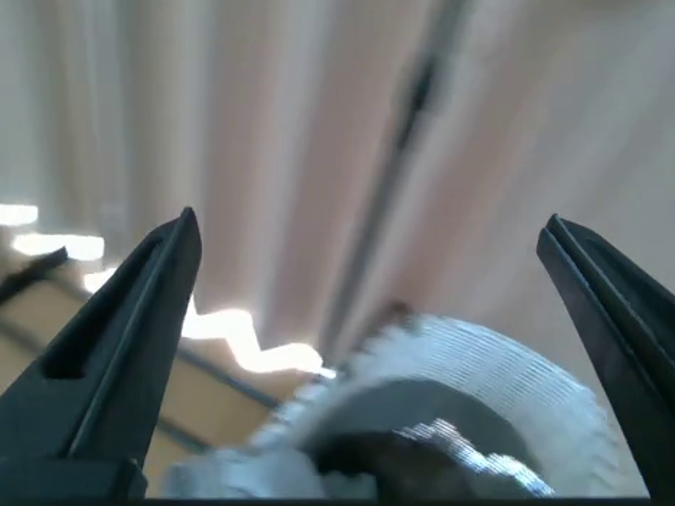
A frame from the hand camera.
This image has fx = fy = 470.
Q: Not the pixel distance, the real one: how far is pixel [364, 71] from pixel [343, 264]?
A: 37.5 centimetres
Q: Not the pixel distance, the real one: how far is pixel [227, 372] from pixel [75, 20]?
A: 70.9 centimetres
Q: Not the pixel distance, the real one: how far is pixel [238, 188] from pixel [486, 480]?
A: 67.1 centimetres
Q: Is pixel [75, 20] less than 35 centimetres from the camera?
A: no
